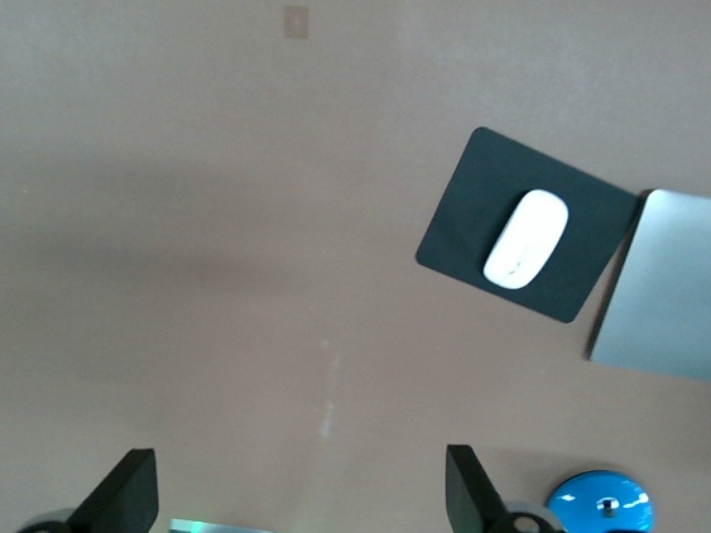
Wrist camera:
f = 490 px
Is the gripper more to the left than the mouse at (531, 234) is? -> Yep.
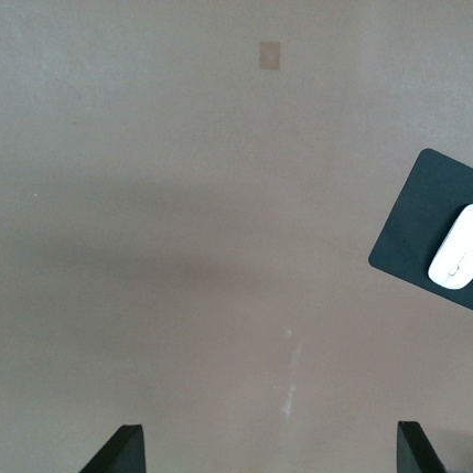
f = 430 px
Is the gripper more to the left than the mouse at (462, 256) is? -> Yep.
